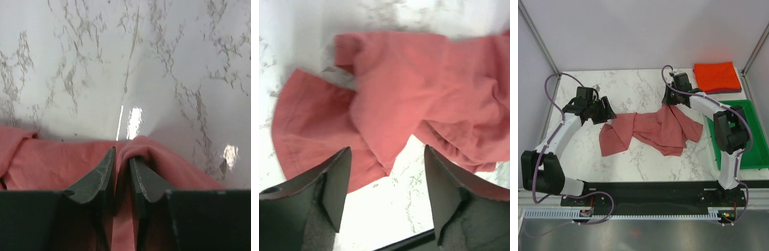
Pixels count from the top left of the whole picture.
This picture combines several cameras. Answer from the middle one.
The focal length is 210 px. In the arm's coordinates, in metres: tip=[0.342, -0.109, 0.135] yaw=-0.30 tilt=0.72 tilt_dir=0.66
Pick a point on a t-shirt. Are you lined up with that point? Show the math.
T-shirt: pixel (428, 99)
Spot straight below the gripper: (355, 125)
Error right in the picture ≈ 0.096 m
Error up in the picture ≈ 0.017 m
Picture right, in the arm's axes = (cos(yaw), sin(yaw)) = (cos(-0.30), sin(-0.30)) = (0.955, -0.296)
Picture up, in the arm's axes = (-sin(yaw), cos(yaw)) = (0.296, 0.955)
Move = error right * picture right + error up * picture up = 0.096 * (0.955, -0.296) + 0.017 * (0.296, 0.955) = (0.097, -0.012) m
New position = tip + move = (0.342, -0.109) + (0.097, -0.012) = (0.439, -0.121) m
Distance to move = sqrt(0.097^2 + (-0.012)^2) = 0.098 m
Lined up (within 0.02 m)? 0.098 >= 0.02, so no
